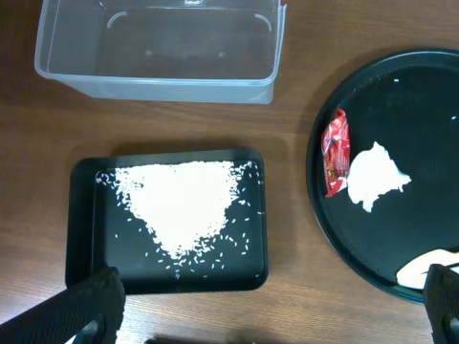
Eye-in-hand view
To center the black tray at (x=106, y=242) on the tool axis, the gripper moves 9.6 in left and 8.4 in down.
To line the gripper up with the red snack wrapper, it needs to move 3.2 in right.
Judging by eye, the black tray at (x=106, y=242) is 17.4 in from the camera.
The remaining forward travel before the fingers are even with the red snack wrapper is 13.0 in.
